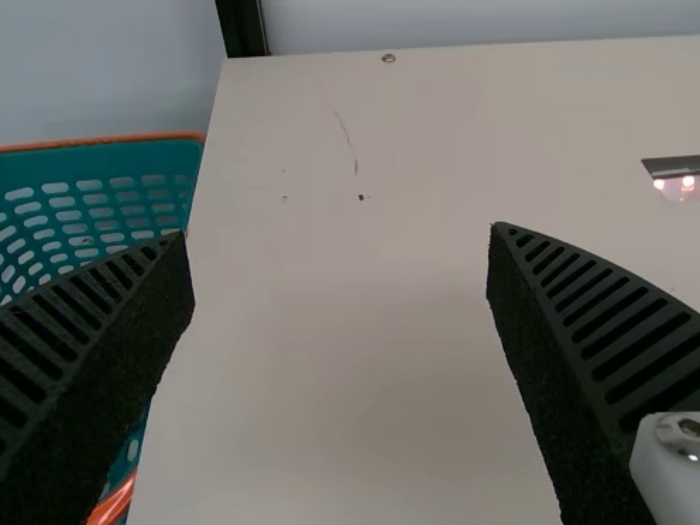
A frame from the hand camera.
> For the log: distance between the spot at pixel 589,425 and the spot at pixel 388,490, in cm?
That's roughly 23.7 cm.
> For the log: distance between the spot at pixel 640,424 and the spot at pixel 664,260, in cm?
That's roughly 35.9 cm.
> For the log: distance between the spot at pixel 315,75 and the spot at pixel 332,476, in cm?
That's roughly 37.4 cm.
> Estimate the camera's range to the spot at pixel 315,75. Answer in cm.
About 52.8 cm.
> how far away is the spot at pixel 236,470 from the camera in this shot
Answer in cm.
Maybe 30.5 cm.
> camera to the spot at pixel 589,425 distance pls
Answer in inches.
Estimated at 3.1 in.
